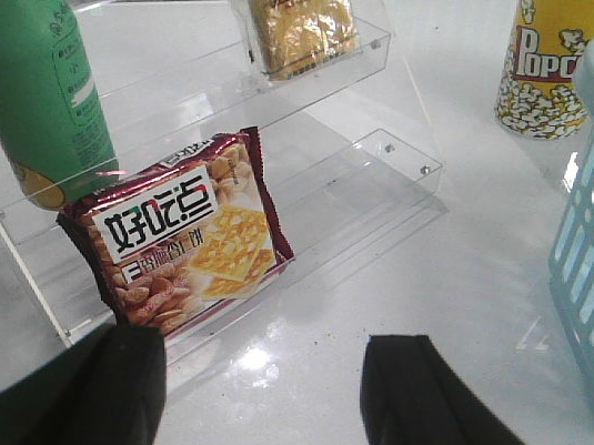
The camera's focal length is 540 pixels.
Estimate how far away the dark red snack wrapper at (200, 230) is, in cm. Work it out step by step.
True span ≈ 13.4 cm
Endpoints: (96, 281), (270, 197)
Span in pixels = √((270 − 96)² + (281 − 197)²) = 193 px
Distance from the camera = focal length × true span ÷ span in pixels = 540 × 13.4 ÷ 193 = 37.5 cm
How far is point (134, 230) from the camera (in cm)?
33.6
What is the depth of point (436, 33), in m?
0.731
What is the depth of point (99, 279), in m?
0.344
